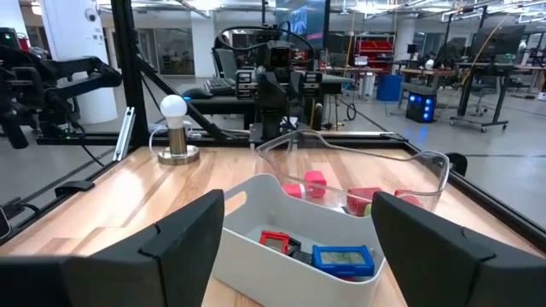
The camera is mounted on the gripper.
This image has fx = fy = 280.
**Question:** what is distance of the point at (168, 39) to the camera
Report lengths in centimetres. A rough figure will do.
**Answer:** The depth is 452 centimetres.

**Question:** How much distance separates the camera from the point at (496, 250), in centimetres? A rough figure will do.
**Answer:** Estimated at 6 centimetres.

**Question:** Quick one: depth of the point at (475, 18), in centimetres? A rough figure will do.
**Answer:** It's roughly 431 centimetres from the lens.

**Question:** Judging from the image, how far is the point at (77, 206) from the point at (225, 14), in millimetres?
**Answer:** Approximately 4636 millimetres.

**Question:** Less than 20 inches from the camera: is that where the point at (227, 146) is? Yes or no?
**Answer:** No.

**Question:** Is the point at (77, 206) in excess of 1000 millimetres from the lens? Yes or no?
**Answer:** No.

